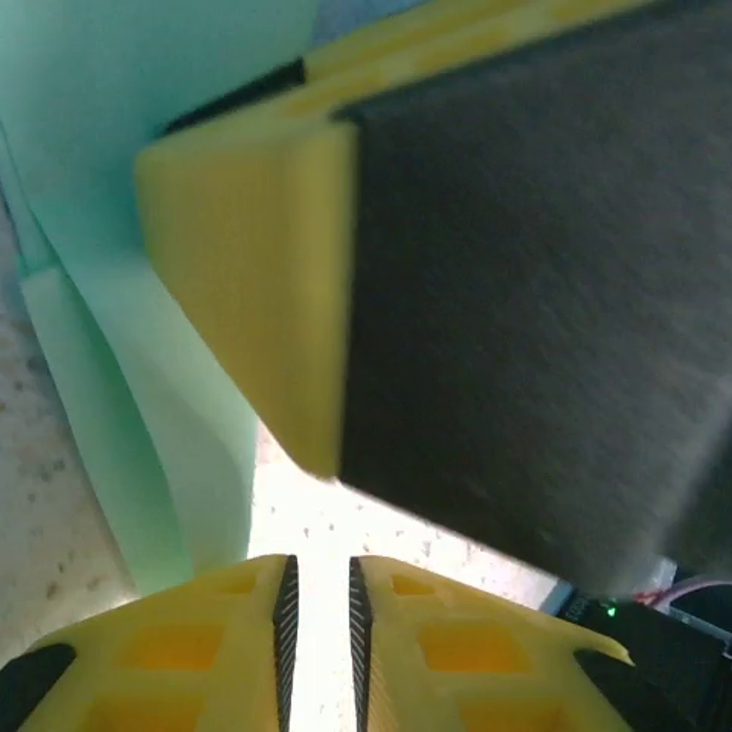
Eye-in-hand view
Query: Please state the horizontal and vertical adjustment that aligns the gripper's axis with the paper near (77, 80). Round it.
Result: 0.03 m to the left, 0.07 m up
